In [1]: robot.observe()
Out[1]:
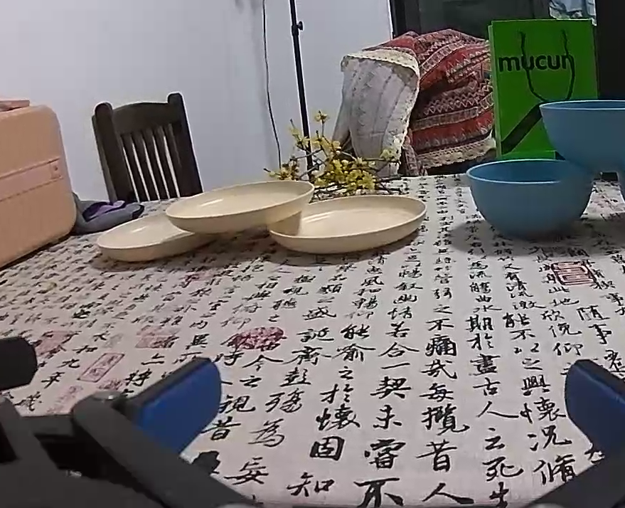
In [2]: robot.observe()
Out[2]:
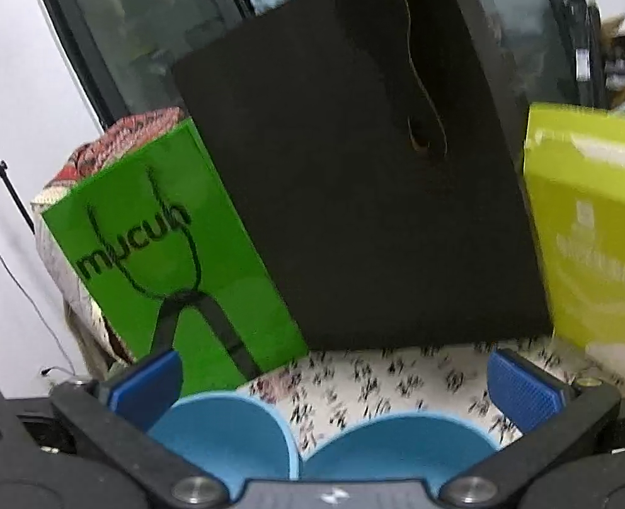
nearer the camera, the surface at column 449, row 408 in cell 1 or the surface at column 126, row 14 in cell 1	the surface at column 449, row 408 in cell 1
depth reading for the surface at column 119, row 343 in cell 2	866 mm
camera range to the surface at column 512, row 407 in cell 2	116 mm
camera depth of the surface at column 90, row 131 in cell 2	1677 mm
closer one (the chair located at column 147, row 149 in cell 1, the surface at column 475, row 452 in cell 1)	the surface at column 475, row 452 in cell 1
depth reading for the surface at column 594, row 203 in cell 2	241 mm
